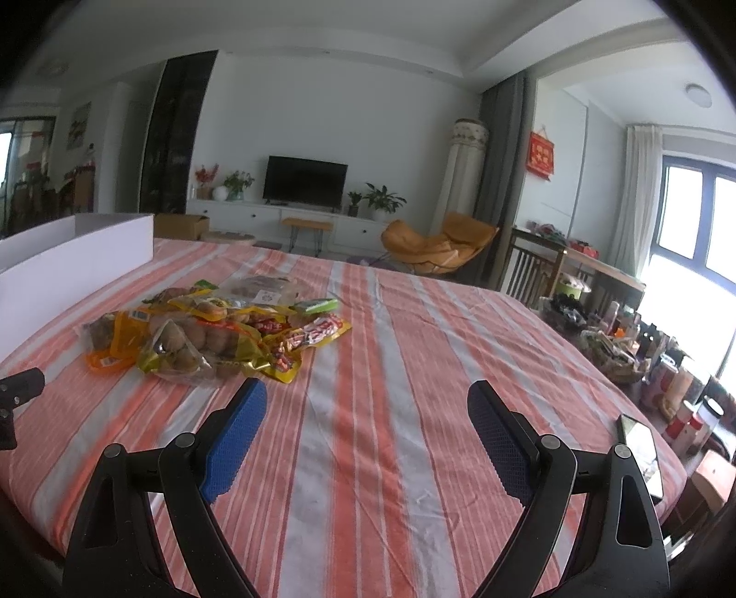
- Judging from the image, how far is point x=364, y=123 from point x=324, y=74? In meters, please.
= 0.804
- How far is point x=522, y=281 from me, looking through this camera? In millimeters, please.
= 2108
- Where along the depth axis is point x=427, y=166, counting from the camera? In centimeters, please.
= 282.8
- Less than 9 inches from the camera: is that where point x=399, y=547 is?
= yes
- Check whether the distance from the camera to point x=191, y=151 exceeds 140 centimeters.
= yes
